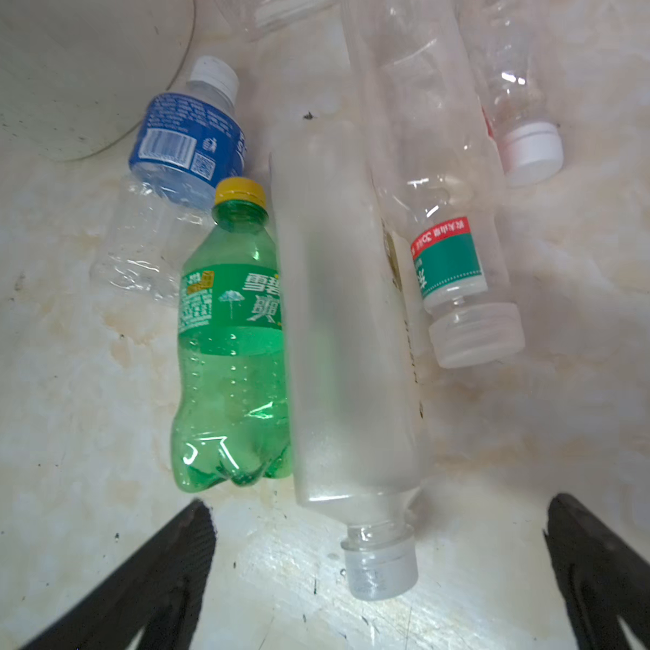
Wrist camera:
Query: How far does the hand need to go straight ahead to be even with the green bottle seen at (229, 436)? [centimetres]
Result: 6.2 cm.
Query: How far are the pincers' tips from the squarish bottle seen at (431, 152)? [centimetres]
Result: 14.4 cm.
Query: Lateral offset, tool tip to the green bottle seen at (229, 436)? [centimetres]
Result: Left 6.6 cm.
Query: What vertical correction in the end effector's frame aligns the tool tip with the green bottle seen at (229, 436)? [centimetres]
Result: Down 3.5 cm.
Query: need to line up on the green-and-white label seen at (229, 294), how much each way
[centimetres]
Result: Left 7.1 cm; up 1.3 cm.
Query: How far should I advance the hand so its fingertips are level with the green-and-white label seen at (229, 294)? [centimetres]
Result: 10.2 cm.
